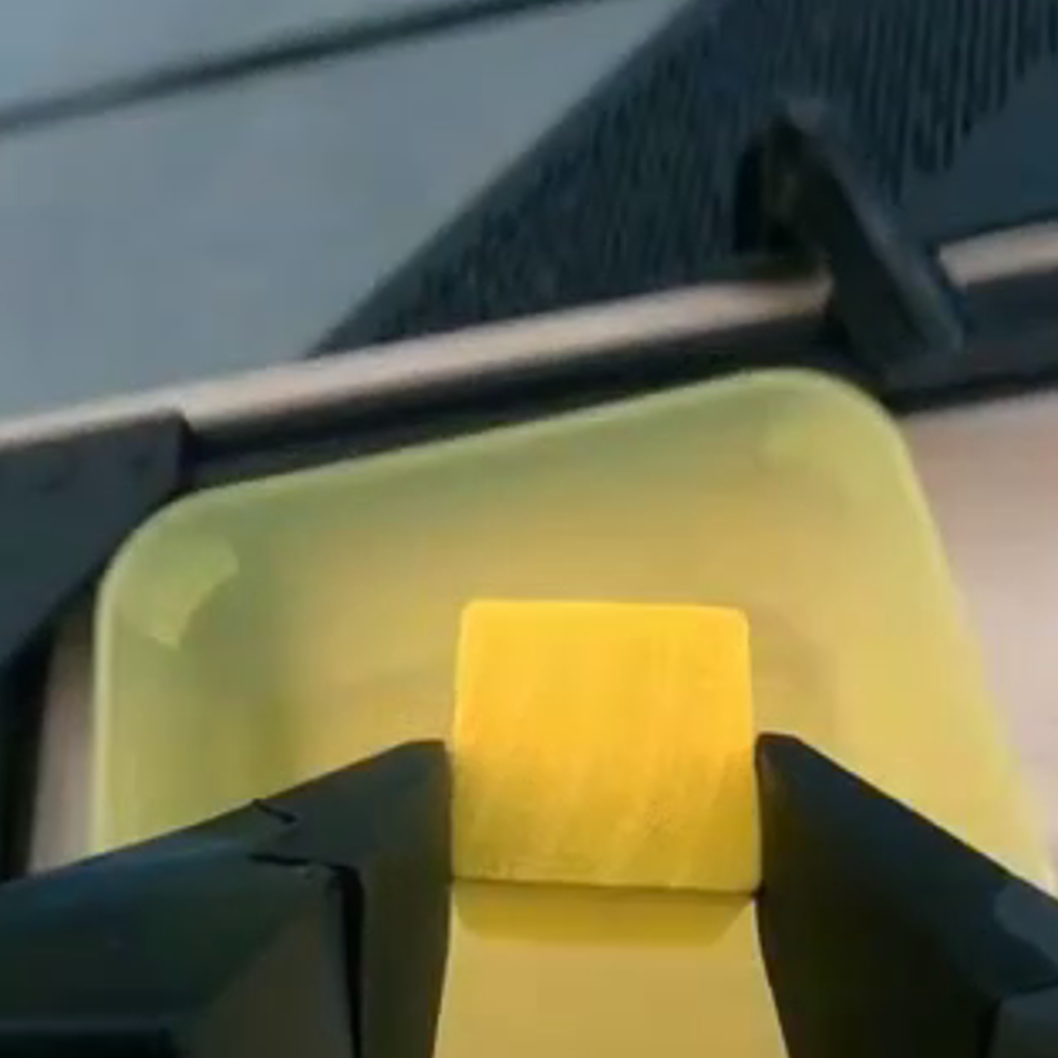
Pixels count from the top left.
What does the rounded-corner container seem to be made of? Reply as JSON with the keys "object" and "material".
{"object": "rounded-corner container", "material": "plastic"}
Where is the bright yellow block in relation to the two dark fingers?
The bright yellow block is between the two dark fingers.
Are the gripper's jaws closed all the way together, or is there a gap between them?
There is a gap between the jaws, so they aren't closed all the way together.
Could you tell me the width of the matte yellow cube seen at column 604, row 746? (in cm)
2.9 centimeters
